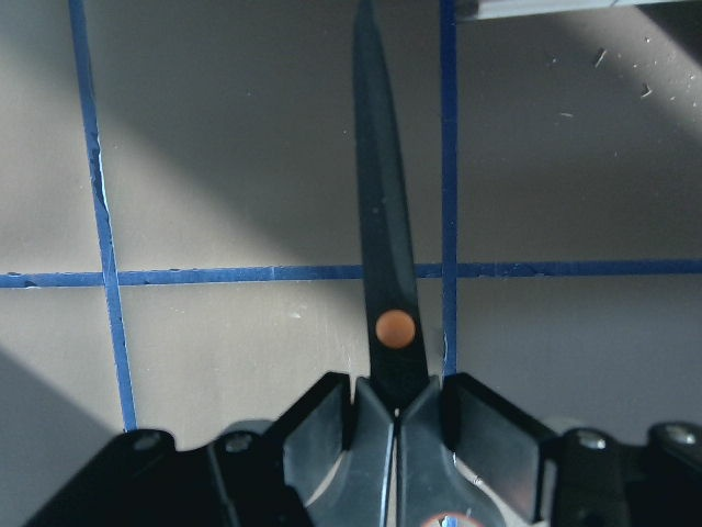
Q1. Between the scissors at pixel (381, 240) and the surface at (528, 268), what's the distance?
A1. 23.4 cm

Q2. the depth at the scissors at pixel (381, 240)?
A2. 13.1 cm

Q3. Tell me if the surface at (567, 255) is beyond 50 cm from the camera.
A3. no

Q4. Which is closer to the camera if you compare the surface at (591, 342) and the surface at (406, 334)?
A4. the surface at (406, 334)

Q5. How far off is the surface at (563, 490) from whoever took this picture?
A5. 8.5 cm

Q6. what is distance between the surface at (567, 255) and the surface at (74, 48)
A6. 34.9 cm

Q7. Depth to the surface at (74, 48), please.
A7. 33.3 cm

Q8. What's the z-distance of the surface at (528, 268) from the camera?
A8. 33.9 cm

